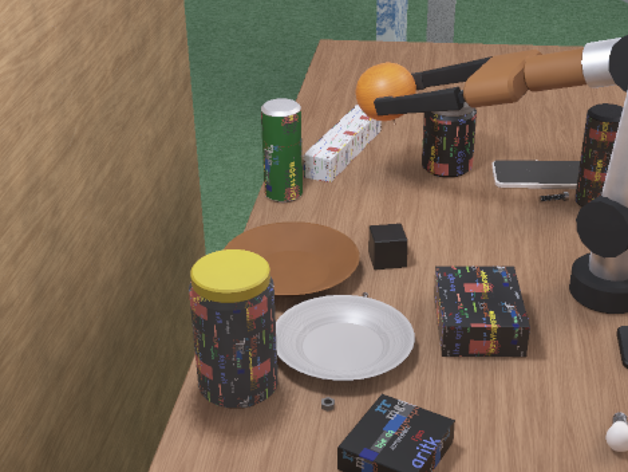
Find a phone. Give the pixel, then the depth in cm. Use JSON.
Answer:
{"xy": [536, 174], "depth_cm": 140.1}

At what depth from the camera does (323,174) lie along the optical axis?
140.7cm

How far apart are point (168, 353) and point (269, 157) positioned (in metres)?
0.749

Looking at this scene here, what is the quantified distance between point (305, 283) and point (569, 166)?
1.537ft

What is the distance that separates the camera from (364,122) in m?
1.494

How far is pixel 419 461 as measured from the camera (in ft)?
2.901

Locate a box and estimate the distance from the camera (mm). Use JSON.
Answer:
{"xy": [480, 311], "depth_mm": 1063}

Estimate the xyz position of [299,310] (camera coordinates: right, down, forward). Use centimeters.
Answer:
(-1.7, 8.3, 111.2)

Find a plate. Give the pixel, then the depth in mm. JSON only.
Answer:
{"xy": [343, 337], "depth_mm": 1088}

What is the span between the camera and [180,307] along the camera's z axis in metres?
2.028

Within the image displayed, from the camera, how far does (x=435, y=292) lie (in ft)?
3.724

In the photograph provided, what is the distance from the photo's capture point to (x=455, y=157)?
4.575 feet

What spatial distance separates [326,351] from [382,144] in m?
0.529

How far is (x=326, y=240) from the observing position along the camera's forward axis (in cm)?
124.3

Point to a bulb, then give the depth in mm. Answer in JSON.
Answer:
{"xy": [620, 433], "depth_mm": 921}

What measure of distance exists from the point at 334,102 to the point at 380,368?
727 millimetres

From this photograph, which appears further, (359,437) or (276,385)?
(276,385)

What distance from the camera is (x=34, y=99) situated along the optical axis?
1260mm

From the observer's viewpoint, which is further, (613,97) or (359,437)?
(613,97)

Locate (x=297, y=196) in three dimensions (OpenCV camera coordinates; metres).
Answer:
(-0.022, -0.054, 1.362)

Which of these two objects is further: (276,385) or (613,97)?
(613,97)
